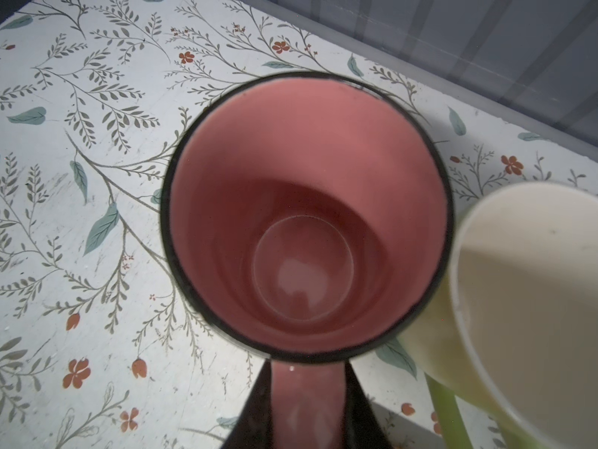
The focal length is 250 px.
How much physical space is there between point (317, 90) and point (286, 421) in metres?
0.10

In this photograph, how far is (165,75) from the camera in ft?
0.79

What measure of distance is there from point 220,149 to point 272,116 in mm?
23

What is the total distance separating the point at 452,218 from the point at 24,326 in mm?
262

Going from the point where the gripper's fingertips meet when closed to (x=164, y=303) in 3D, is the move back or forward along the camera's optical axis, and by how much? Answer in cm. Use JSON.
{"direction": "forward", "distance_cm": 8.5}

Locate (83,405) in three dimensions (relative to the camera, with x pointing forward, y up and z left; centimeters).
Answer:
(16.4, -10.5, 13.4)

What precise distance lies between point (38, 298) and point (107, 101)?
0.527 ft

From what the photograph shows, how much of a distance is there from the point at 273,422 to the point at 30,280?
221 millimetres

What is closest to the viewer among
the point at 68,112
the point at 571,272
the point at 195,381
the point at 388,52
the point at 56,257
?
the point at 571,272

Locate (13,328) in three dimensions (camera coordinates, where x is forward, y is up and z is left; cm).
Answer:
(17.7, -6.6, 19.2)

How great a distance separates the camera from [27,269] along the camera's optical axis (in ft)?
0.62

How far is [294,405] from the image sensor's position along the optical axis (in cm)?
6.8

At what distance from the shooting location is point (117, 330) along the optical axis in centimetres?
17.6

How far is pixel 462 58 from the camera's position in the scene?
24.0 cm

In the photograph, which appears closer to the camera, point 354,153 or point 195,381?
point 354,153

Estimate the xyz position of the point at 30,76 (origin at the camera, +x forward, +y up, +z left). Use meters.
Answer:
(0.242, 0.130, 0.251)

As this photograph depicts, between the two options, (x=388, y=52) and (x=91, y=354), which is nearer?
(x=91, y=354)

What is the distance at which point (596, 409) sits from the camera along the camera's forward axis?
0.273 ft

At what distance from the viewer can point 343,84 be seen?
0.286 feet

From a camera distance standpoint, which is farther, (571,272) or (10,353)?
(10,353)

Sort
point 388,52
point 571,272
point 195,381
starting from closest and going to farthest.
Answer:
point 571,272
point 195,381
point 388,52

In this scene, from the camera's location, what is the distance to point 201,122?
8.3cm

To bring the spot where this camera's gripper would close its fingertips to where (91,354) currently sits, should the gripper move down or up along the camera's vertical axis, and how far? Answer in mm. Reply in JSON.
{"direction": "down", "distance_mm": 32}

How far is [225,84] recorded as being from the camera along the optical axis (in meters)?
0.24

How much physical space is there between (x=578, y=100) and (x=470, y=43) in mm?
108

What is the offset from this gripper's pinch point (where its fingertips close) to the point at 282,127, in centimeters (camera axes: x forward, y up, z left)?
(0.5, 8.5, 0.9)

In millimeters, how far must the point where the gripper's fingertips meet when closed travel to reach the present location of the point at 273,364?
28
